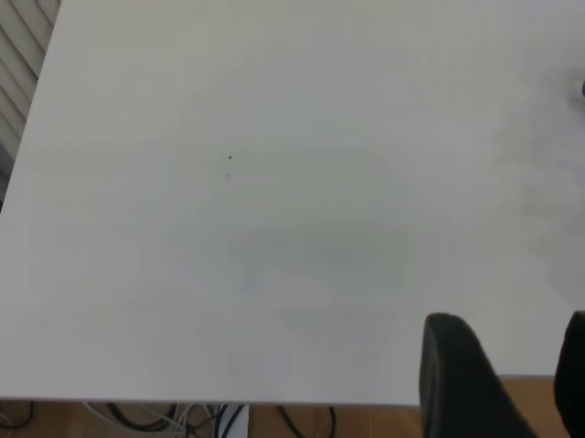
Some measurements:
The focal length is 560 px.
How far away does pixel (311, 99) sit from the point where this was shot?
Answer: ~59.9 cm.
How far are pixel (35, 212) and pixel (557, 181) from each other?
Answer: ~50.7 cm.
Of pixel (557, 181) and pixel (369, 404), which one is farther from the camera?
Answer: Pixel (557, 181).
How far does the camera sit from pixel (63, 213)?
Answer: ~55.9 cm.
For this image, determine the depth of pixel (246, 117).
Answer: ~59.4 cm.
